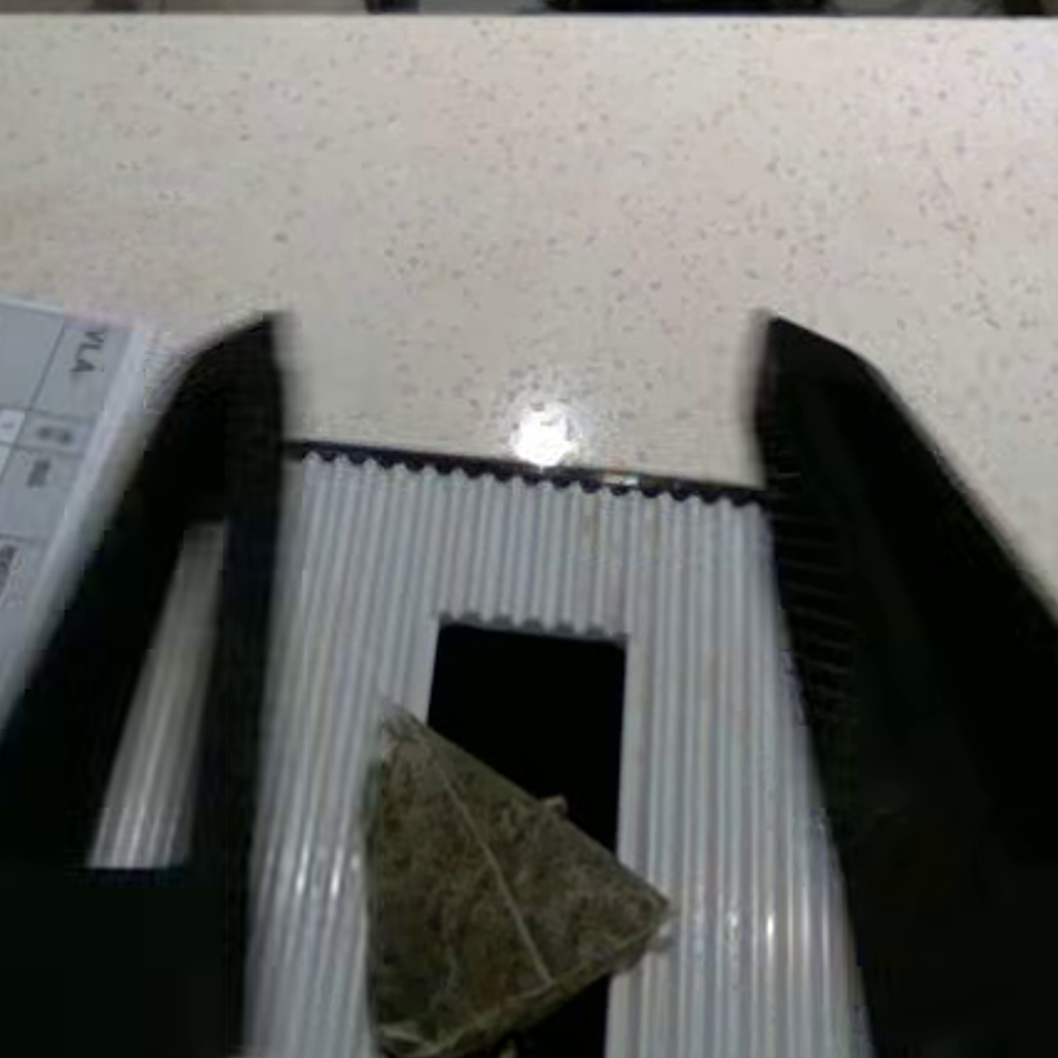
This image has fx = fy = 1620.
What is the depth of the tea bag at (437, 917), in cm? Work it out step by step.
True size: about 3.9 cm
Edge pixels: (368, 991), (554, 795)
Size in the image = sqrt((554 - 368)^2 + (991 - 795)^2) = 270 px
Distance = focal length * true size / size in the image = 1620 * 3.9 / 270 = 23.4 cm
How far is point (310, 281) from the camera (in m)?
0.499
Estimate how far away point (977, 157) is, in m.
0.510
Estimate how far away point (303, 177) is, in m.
0.523
